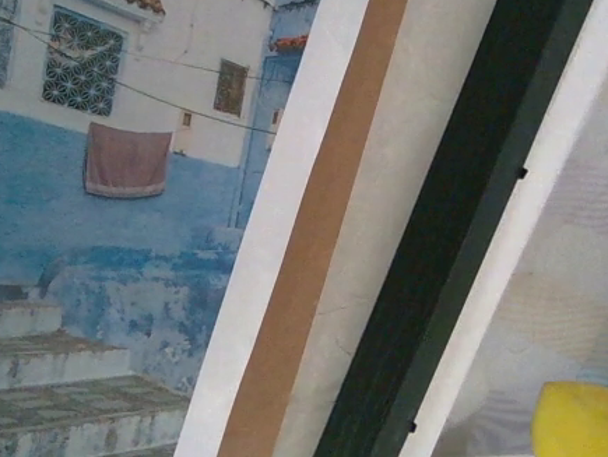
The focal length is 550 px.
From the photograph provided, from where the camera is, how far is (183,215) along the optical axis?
15.2cm

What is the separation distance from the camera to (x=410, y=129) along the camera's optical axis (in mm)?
203

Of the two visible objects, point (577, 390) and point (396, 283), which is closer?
point (577, 390)

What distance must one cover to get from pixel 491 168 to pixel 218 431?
0.133 meters

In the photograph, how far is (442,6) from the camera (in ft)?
0.623

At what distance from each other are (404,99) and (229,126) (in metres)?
0.074

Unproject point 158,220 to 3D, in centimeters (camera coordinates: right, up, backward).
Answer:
(-4.0, 0.2, -14.7)

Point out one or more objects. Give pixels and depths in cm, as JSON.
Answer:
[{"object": "brown board", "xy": [331, 189], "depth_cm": 18.6}]

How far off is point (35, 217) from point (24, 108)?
2.6 cm

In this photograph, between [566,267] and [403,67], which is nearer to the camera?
[403,67]

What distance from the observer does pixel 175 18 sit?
5.14 inches

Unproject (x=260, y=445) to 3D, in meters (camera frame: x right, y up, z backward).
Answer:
(-0.017, -0.082, -0.210)

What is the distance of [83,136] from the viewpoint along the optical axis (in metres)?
0.126

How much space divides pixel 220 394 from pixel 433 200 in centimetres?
10.7

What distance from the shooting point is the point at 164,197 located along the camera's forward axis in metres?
0.146

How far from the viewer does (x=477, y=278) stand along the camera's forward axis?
0.225 metres

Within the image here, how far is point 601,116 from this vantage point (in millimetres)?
293

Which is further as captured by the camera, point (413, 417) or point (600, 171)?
point (600, 171)
